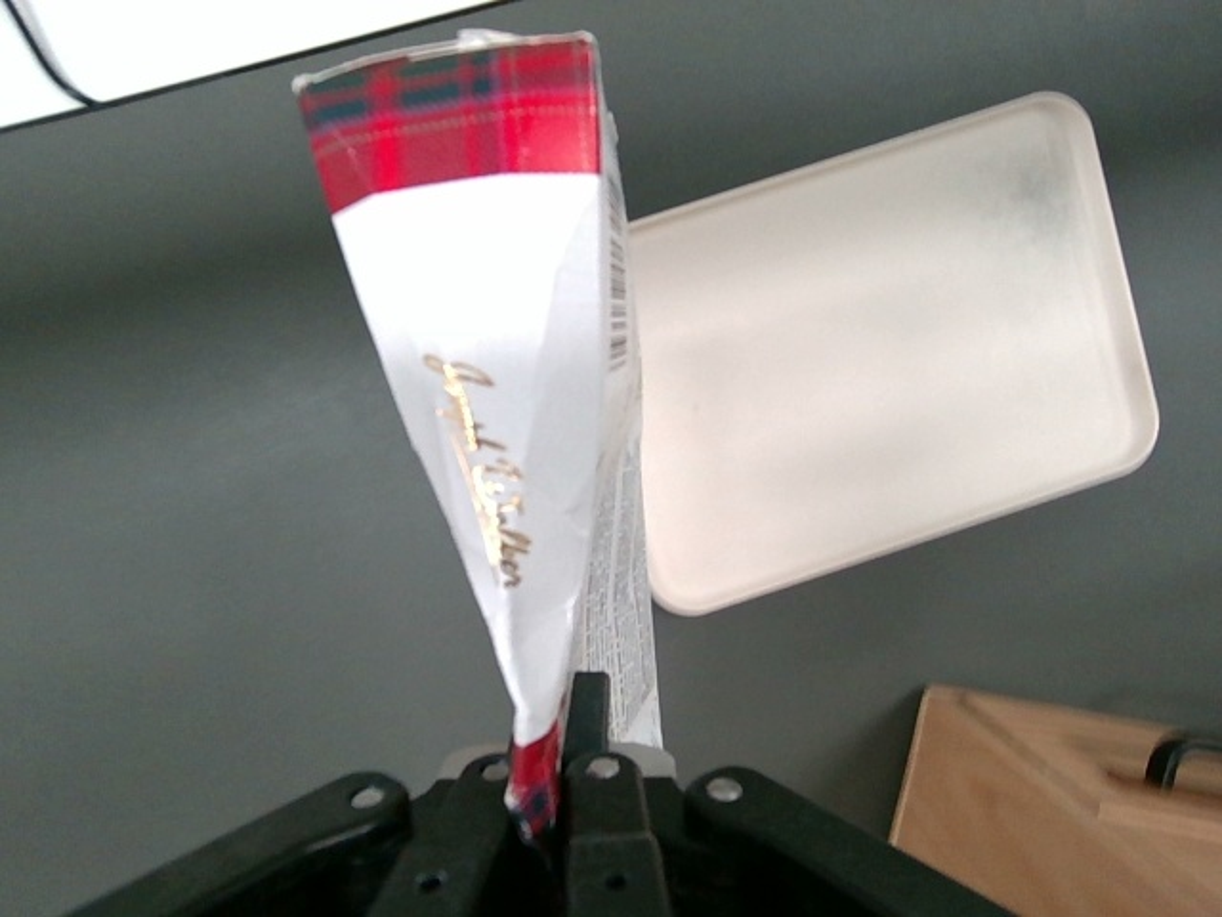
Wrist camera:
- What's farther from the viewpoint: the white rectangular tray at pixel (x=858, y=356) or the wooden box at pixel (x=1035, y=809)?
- The white rectangular tray is the farther one.
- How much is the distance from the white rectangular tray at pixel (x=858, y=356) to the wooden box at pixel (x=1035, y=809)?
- It comes to 28.9 centimeters.
